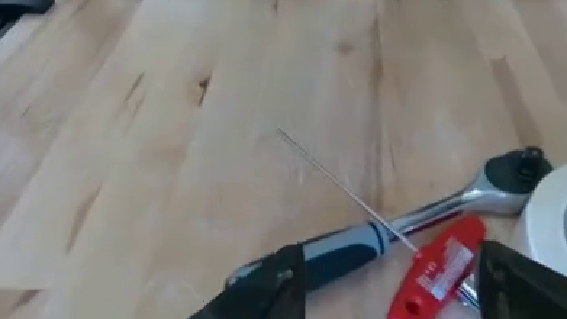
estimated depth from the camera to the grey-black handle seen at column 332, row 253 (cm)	22.4
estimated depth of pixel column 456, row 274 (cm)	21.6
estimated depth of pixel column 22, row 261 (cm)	25.9
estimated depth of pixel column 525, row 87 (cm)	34.2
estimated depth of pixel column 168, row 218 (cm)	27.4
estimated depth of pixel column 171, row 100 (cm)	35.3
